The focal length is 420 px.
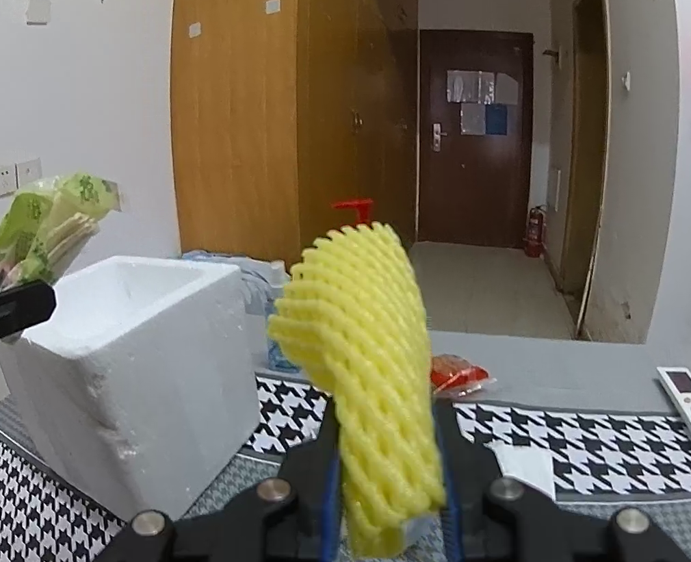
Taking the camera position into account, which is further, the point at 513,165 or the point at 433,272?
the point at 513,165

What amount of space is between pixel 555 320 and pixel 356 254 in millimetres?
2470

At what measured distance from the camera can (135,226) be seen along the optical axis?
1.477 m

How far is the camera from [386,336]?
11.2cm

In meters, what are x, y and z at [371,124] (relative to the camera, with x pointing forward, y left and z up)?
(2.306, -0.134, 0.906)

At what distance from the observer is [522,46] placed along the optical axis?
311.7cm

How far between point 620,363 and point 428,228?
3.585 meters

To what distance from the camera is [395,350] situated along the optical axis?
0.108 meters

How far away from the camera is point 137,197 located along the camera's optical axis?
4.826 feet

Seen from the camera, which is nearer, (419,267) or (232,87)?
(232,87)

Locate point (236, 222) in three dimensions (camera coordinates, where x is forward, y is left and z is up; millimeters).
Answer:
(1634, 439, 233)

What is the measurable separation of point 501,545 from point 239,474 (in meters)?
0.317

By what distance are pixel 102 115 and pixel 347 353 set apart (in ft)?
5.077

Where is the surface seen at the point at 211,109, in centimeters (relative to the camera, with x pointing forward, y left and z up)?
(150.4, 54.2, 67.7)

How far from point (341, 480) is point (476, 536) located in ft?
0.112

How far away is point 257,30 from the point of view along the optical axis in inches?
52.90

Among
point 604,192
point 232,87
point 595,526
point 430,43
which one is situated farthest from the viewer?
point 430,43

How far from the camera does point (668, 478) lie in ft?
0.842

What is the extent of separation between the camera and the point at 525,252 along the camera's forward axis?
3592mm

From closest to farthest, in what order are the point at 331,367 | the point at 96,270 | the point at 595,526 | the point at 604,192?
the point at 595,526, the point at 331,367, the point at 96,270, the point at 604,192

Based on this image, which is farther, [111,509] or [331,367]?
[111,509]

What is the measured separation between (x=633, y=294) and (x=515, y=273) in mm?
1808

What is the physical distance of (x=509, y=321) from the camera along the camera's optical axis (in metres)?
2.306
